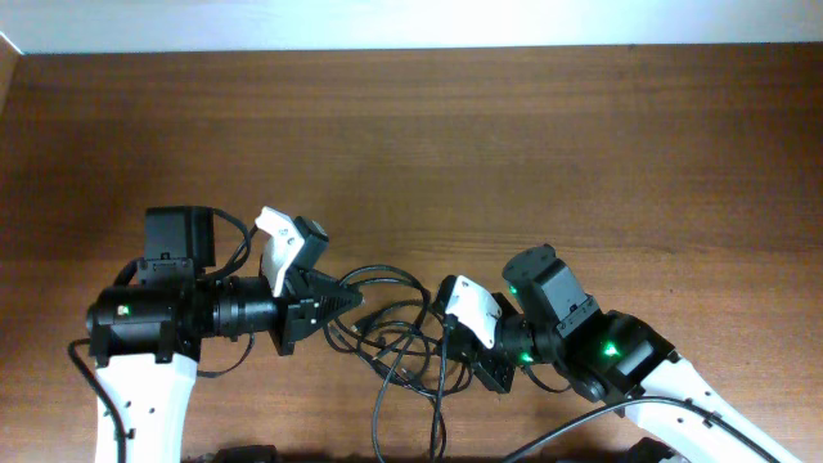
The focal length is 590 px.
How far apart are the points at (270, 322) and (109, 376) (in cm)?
16.3
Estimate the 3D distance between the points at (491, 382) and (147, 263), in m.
0.372
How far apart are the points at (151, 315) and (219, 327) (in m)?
0.110
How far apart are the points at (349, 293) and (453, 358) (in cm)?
16.9
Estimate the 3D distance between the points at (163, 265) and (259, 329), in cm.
11.2
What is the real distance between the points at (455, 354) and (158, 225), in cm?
37.4
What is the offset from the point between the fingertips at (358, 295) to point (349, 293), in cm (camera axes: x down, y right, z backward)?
-0.3, -0.8, 1.7
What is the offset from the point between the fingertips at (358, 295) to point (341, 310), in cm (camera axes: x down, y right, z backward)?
1.5, -1.7, 1.3
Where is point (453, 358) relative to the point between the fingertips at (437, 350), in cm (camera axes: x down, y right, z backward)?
0.6, 1.8, 1.8
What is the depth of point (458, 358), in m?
0.713
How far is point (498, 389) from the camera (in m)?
0.649
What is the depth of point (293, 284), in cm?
57.9
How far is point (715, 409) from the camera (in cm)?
47.9
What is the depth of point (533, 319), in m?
0.594
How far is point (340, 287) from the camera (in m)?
0.622
